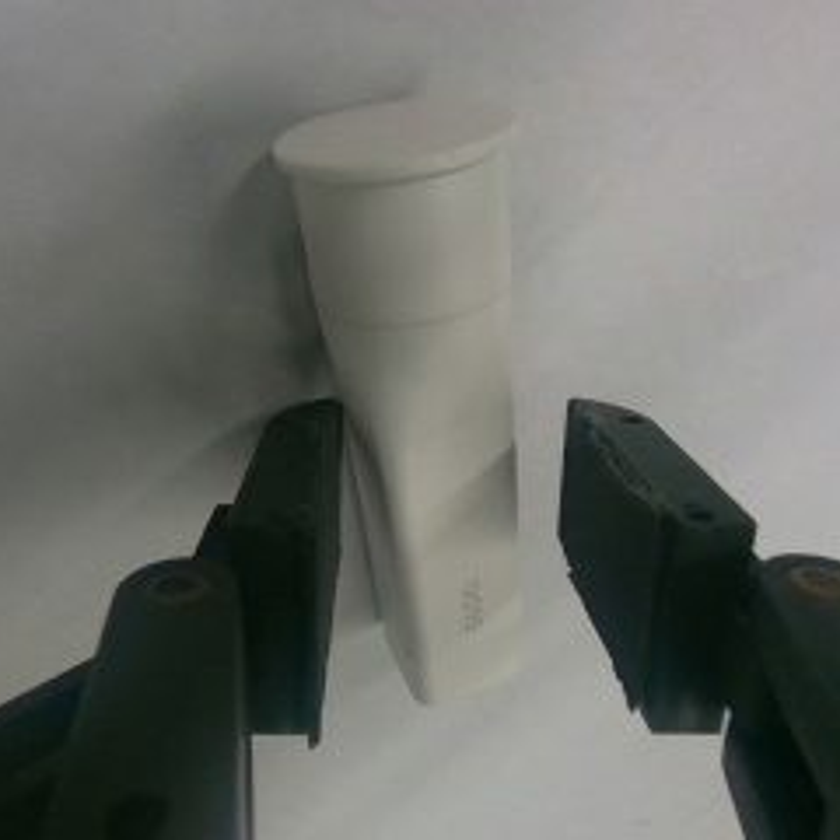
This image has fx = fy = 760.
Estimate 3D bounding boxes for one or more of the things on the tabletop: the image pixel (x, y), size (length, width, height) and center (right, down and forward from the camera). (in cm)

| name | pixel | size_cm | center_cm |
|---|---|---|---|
| white plastic marker | [404, 204] | [9.0, 2.4, 2.1] | [0.0, 0.2, 11.3] |

